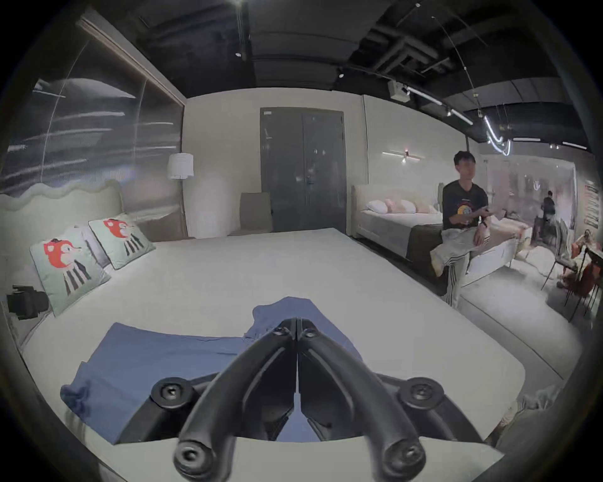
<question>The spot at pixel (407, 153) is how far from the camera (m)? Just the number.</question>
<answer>2.927</answer>
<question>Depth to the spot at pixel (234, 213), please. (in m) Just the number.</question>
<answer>2.769</answer>
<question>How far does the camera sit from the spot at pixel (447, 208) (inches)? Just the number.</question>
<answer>44.4</answer>
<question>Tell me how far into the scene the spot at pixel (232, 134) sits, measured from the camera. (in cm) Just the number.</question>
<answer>242.3</answer>
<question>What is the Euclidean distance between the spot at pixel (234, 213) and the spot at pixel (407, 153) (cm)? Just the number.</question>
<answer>350.7</answer>
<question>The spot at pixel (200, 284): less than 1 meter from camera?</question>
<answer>Yes</answer>
